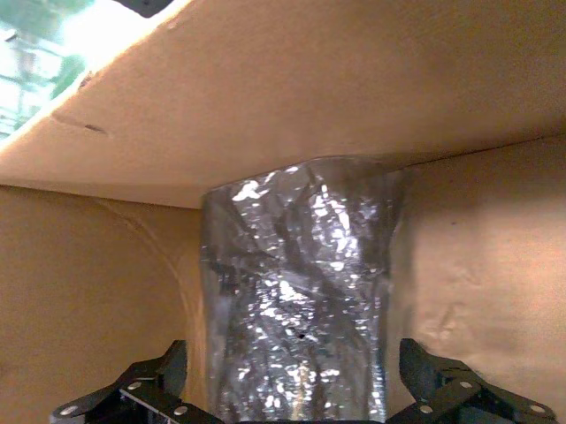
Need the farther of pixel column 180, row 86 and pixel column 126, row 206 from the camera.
pixel column 126, row 206

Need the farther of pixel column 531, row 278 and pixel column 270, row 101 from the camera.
pixel column 531, row 278

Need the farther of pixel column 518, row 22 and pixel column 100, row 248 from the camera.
pixel column 100, row 248

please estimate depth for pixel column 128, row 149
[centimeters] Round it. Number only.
16

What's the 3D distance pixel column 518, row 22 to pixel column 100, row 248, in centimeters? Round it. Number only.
24

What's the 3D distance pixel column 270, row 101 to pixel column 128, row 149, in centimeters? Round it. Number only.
8

